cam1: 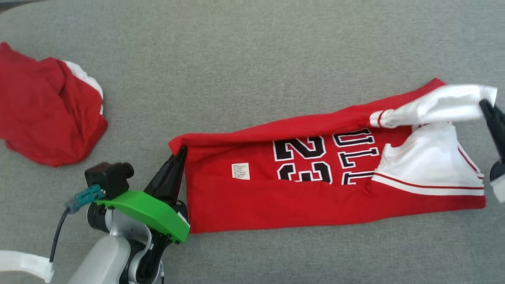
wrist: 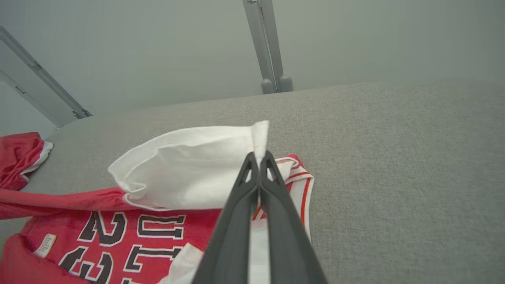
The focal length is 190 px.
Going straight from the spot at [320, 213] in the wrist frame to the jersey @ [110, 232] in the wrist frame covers 24.5 centimetres.
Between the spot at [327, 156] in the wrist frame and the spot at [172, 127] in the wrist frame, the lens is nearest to the spot at [327, 156] in the wrist frame.
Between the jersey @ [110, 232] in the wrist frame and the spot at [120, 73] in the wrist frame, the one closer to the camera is the jersey @ [110, 232] in the wrist frame.
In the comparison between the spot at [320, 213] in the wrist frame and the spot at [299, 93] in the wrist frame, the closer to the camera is the spot at [320, 213] in the wrist frame.
